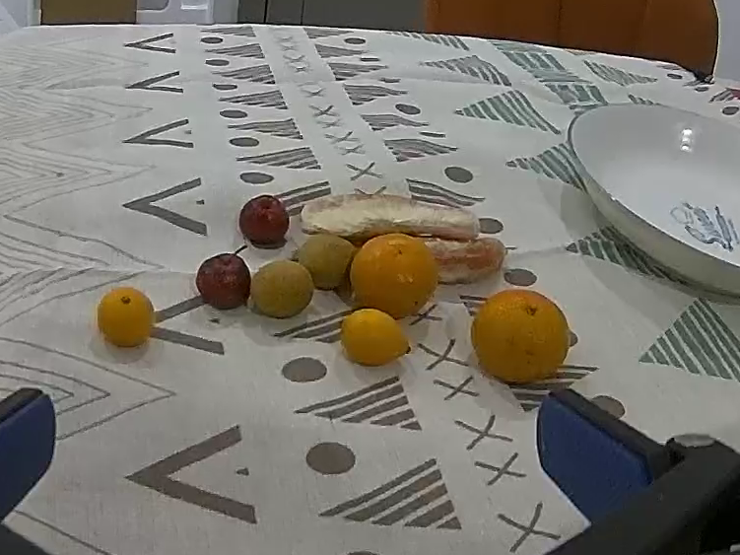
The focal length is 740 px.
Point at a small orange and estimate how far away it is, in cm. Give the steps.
Location: (516, 329)
Edge pixels: (520, 289), (520, 383)
Size in the image = 383 - 289 = 94 px
Actual size ≈ 4.0 cm
Depth = focal length · actual size / size in the image = 740 · 4.0 / 94 = 31.5 cm
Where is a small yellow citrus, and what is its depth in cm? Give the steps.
Location: (122, 312)
Edge pixels: (125, 287), (125, 347)
Size in the image = 347 - 287 = 60 px
Actual size ≈ 2.5 cm
Depth = focal length · actual size / size in the image = 740 · 2.5 / 60 = 30.8 cm
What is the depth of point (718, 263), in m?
0.332
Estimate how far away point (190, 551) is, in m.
0.221
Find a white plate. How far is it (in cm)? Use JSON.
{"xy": [708, 200], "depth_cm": 44.8}
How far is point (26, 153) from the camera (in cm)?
41.7
